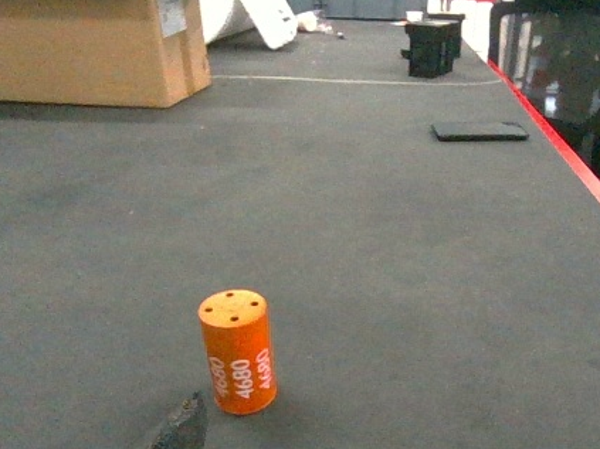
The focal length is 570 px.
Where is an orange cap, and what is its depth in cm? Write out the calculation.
Location: (233, 315)
Opposite edges: (229, 291), (252, 412)
Apparent size = √((252 − 229)² + (412 − 291)²) = 123 px
Actual size ≈ 9.0 cm
Distance from the camera = focal length × actual size / apparent size = 570 × 9.0 / 123 = 41.7 cm
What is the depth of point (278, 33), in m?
1.921
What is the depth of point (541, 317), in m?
0.534
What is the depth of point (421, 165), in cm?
91.8
